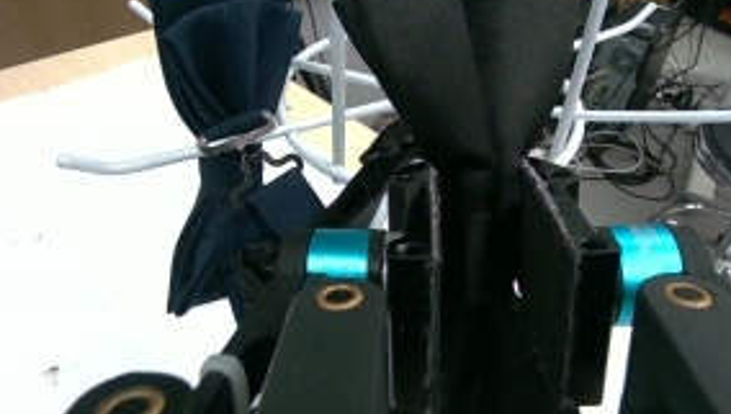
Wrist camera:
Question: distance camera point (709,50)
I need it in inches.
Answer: 85.2 in

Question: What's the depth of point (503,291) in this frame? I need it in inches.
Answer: 3.7 in

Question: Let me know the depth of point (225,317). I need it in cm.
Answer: 36.2 cm

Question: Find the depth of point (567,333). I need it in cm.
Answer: 7.6 cm

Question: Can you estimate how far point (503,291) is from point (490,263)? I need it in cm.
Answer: 0.5 cm

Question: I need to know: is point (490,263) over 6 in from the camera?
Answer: no

